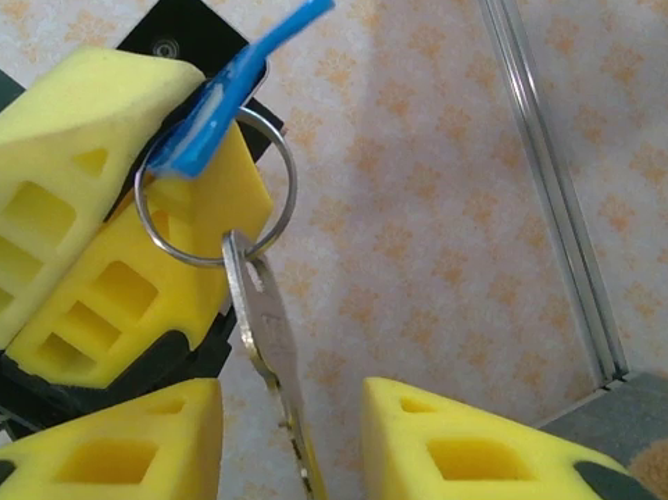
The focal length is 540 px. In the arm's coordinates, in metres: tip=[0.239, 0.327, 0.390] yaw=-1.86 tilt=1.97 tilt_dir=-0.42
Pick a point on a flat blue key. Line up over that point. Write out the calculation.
Flat blue key: at (222, 100)
Spot straight below the gripper: (292, 403)
Offset right in the picture ≈ 0.005 m, after correcting for the viewing angle (in raw pixels, the point is left of the landing spot)
Offset up in the picture ≈ -0.021 m, after correcting for the viewing angle (in raw pixels, the point is above the landing spot)
Picture right, in the arm's axes = (cos(yaw), sin(yaw)) = (cos(-1.86), sin(-1.86)) = (-0.285, -0.958)
Picture up, in the arm's axes = (-sin(yaw), cos(yaw)) = (0.958, -0.285)
Move = offset right * picture right + offset up * picture up = 0.005 * (-0.285, -0.958) + (-0.021) * (0.958, -0.285) = (-0.022, 0.001) m
New position = tip + move = (0.239, 0.327) + (-0.022, 0.001) = (0.217, 0.328) m
Length of the move = sqrt((-0.022)^2 + 0.001^2) = 0.022 m
Lined up already (within 0.02 m)? 0.022 >= 0.02, so no
